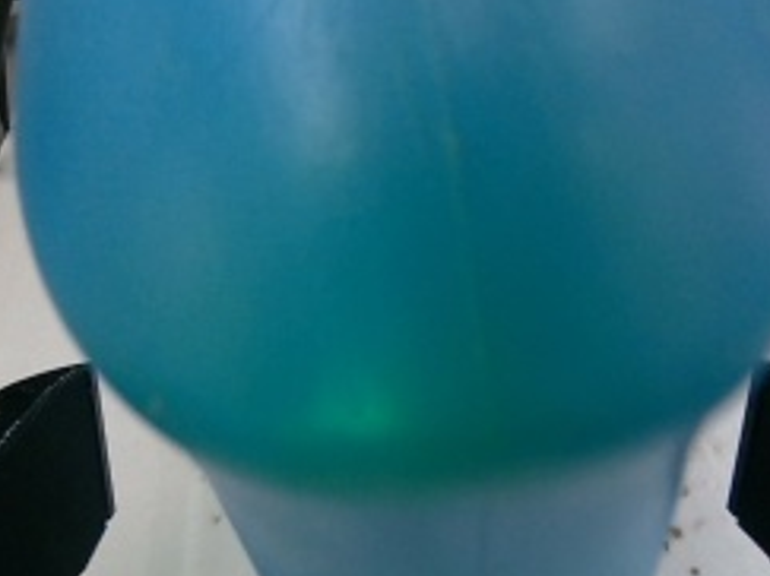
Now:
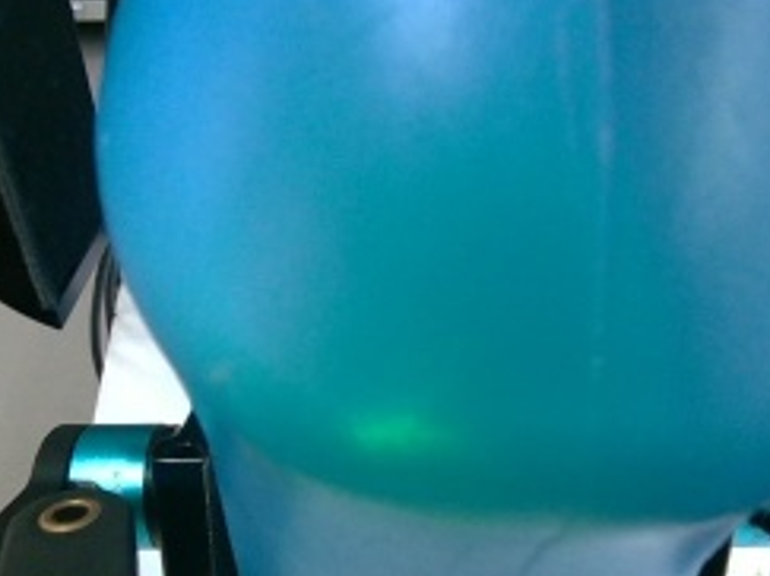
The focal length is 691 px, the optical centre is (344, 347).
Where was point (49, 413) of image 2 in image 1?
hidden
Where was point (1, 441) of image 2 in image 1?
hidden
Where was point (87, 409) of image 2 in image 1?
hidden
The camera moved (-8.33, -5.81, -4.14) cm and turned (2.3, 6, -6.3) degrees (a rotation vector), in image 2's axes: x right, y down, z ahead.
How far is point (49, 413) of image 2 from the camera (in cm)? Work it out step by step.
Match in image 1: hidden, so can't triangulate
Estimated depth ≈ 112.8 cm
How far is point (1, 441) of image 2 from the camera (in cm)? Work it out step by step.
Match in image 1: hidden, so can't triangulate
Estimated depth ≈ 109.2 cm
